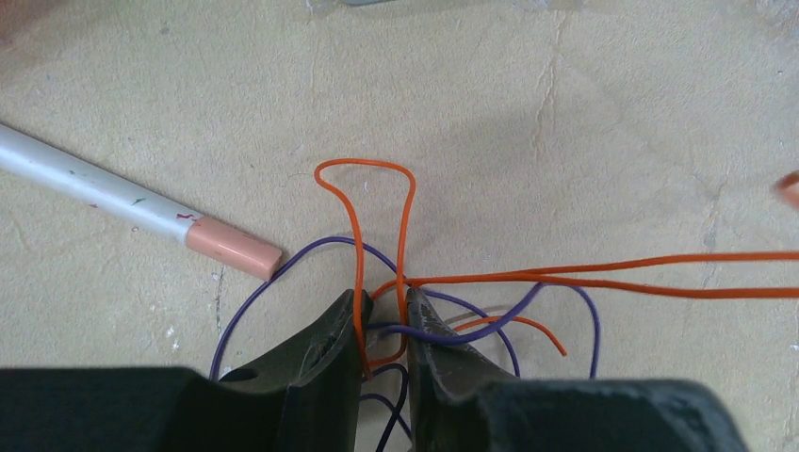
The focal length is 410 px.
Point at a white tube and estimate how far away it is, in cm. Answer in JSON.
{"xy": [113, 193], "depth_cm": 13.4}
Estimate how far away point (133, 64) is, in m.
0.143
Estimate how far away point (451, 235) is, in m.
0.159
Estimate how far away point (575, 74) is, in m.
0.167
